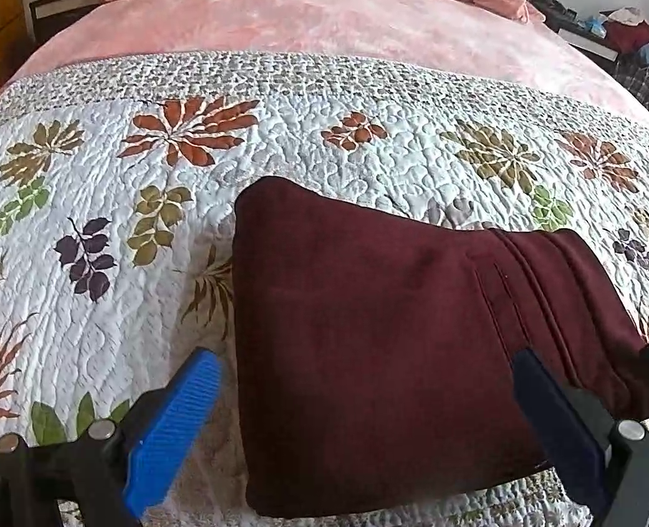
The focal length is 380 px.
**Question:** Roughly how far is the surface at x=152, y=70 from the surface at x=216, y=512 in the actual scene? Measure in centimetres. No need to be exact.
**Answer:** 58 centimetres

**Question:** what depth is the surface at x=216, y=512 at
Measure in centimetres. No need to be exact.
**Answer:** 19 centimetres

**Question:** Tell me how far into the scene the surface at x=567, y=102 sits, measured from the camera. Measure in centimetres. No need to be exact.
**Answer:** 61 centimetres

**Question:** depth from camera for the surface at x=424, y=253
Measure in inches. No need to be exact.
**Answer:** 10 inches

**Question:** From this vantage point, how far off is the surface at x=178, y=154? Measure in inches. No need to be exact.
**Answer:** 15 inches

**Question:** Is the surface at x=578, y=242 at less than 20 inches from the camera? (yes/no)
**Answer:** Yes

